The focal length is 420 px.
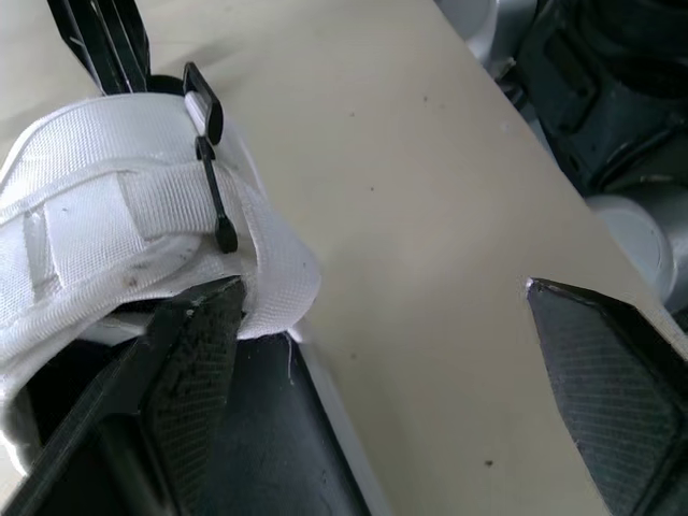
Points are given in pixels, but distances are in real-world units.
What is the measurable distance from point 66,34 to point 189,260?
5.58 inches

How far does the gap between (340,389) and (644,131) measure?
0.280 m

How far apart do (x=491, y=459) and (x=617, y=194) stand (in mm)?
271

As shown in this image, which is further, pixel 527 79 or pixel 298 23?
pixel 527 79

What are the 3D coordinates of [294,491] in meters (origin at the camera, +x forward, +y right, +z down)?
(0.126, -0.015, 0.070)

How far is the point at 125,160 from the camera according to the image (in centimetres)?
11.5

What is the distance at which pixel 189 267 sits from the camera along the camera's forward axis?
0.101 metres

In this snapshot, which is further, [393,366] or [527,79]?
[527,79]

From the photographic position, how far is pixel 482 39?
35.8 centimetres

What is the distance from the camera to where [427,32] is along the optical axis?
22.4cm

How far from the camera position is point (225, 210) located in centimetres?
10.5

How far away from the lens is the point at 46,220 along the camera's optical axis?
10.2 centimetres

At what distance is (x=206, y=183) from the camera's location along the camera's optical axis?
10.8cm

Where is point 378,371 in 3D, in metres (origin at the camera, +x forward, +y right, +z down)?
(0.151, 0.012, 0.040)

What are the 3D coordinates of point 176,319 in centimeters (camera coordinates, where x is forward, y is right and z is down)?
(7.1, -2.8, 1.0)

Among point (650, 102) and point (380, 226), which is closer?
point (380, 226)

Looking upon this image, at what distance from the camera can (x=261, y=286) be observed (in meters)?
0.108

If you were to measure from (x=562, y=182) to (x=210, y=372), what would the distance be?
0.566 ft

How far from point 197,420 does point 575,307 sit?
73 mm

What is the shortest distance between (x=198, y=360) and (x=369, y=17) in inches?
8.69

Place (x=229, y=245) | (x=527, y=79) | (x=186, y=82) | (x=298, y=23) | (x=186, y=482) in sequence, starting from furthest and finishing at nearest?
(x=527, y=79)
(x=298, y=23)
(x=186, y=82)
(x=229, y=245)
(x=186, y=482)

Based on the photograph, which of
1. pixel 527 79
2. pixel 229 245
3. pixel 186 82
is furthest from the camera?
pixel 527 79

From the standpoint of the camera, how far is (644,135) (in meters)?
0.286
